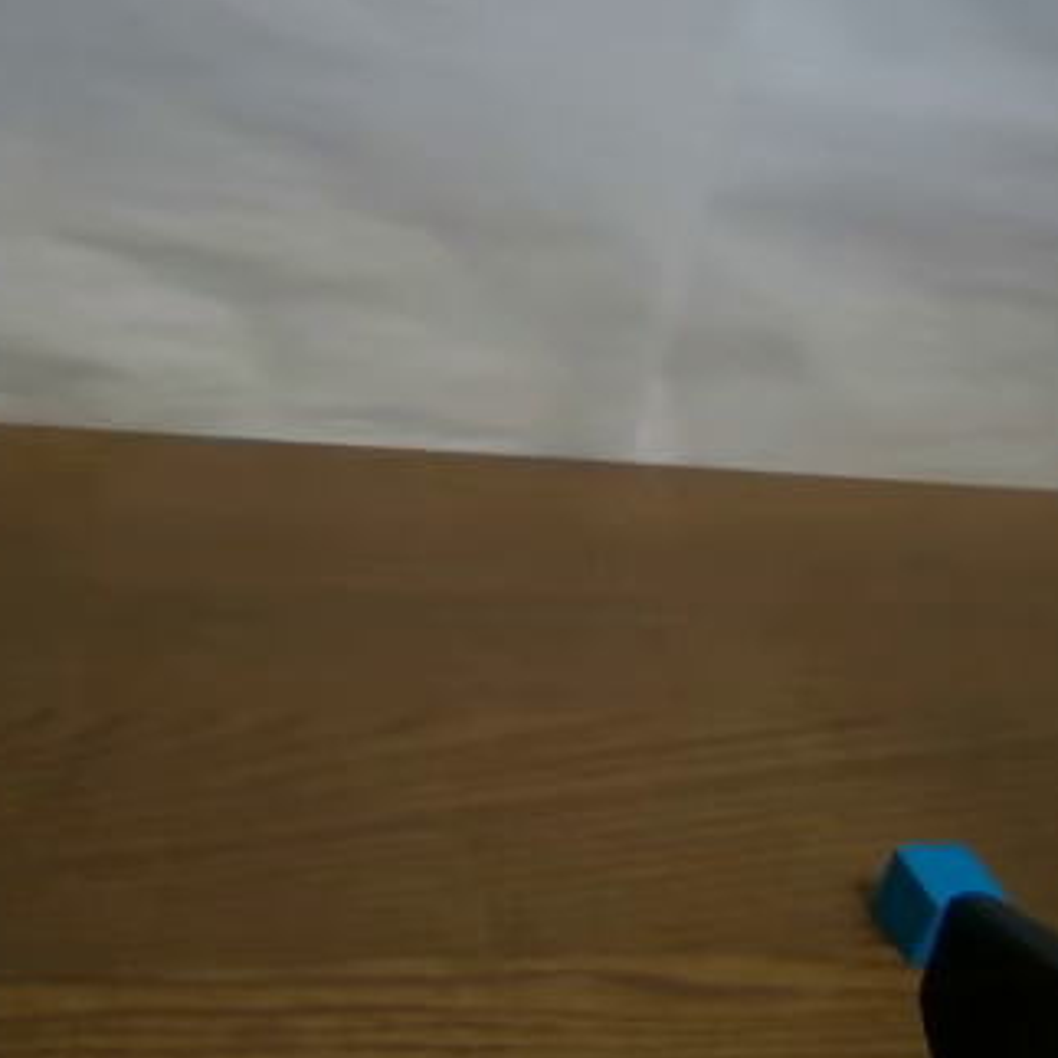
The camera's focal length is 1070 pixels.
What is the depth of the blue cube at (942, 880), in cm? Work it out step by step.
Physical size ≈ 4.0 cm
Opposite edges: (882, 930), (976, 852)
Size in the image = √((976 − 882)² + (930 − 852)²) = 122 px
Depth = focal length × physical size / size in the image = 1070 × 4.0 / 122 = 35.1 cm
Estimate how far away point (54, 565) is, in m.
0.49
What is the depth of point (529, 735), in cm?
42.1
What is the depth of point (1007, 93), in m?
0.59
